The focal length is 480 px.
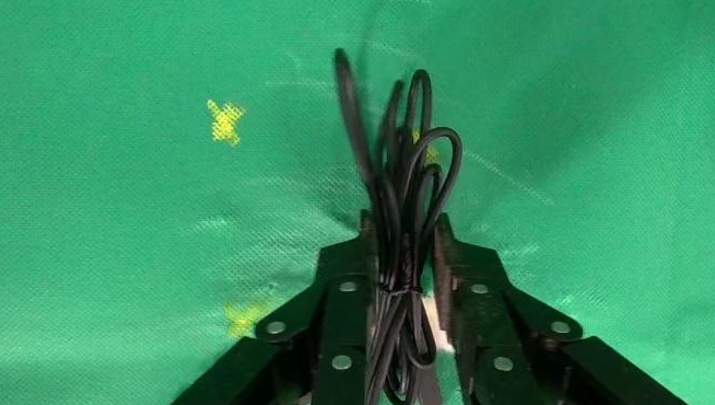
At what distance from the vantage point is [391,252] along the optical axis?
13.9 centimetres

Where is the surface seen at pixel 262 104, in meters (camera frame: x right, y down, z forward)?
(-0.030, -0.031, 0.155)

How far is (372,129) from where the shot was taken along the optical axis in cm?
15.6

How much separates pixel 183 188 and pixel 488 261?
0.321 feet

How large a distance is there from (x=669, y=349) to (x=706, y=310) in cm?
2.0

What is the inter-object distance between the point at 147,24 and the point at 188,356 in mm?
108

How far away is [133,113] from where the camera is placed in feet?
0.503

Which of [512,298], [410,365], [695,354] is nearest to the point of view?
[512,298]

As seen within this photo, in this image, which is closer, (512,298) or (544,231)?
(512,298)

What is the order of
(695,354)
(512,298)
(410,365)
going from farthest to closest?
(695,354)
(410,365)
(512,298)

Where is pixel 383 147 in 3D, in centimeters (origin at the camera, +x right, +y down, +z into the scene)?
(0.8, -1.8, 15.4)

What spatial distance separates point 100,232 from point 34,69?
0.054 meters

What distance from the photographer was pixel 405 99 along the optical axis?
0.512 feet

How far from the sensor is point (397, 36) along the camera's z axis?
0.510ft

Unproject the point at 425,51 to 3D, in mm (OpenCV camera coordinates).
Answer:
(22, -49, 156)

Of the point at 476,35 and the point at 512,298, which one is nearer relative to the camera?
the point at 512,298

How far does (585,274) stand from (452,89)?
79 millimetres

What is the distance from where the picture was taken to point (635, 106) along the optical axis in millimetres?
160

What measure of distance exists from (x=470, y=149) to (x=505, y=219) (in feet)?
0.087

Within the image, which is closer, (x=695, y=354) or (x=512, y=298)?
(x=512, y=298)

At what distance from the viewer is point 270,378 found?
8.9cm

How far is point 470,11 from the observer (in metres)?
0.156

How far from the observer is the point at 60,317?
15.6 cm
